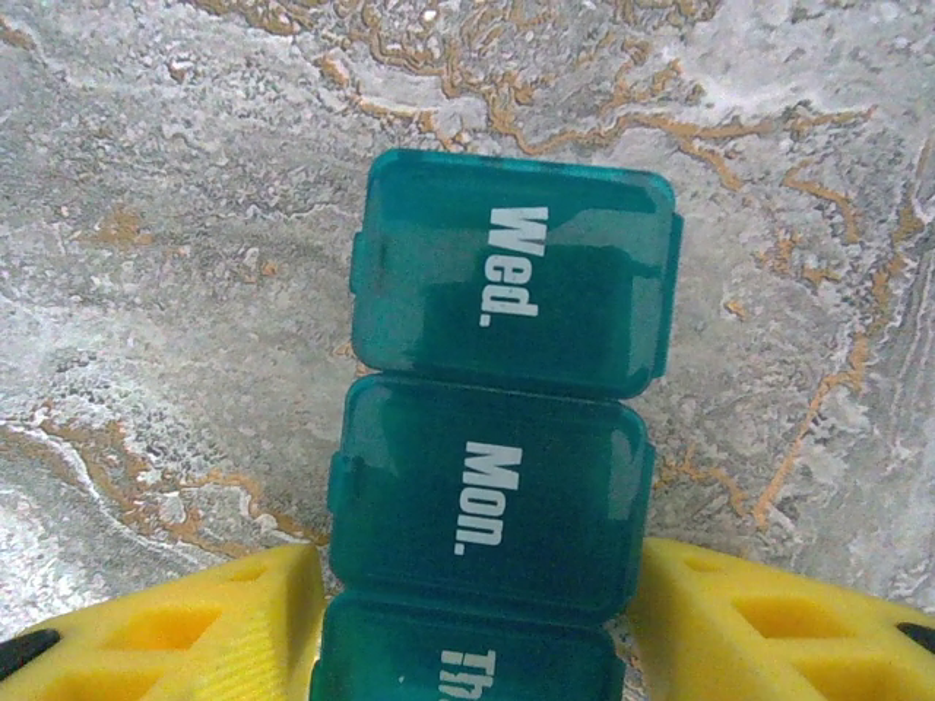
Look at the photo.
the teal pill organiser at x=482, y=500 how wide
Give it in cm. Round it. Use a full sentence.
A gripper closing on the teal pill organiser at x=482, y=500 needs an opening of about 3 cm.
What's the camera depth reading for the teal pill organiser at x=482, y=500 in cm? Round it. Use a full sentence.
The camera is separated from the teal pill organiser at x=482, y=500 by 7 cm.
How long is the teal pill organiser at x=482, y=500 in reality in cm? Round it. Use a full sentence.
Measured end to end, the teal pill organiser at x=482, y=500 is approximately 4 cm.
